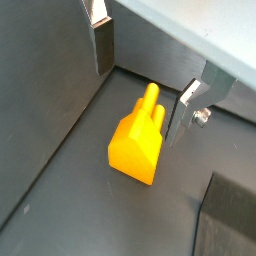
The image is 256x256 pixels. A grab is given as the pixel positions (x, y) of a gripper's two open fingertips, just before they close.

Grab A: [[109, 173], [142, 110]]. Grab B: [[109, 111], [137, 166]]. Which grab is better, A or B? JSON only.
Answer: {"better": "A", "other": "slips"}

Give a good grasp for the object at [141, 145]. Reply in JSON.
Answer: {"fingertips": [[111, 130], [163, 158]]}

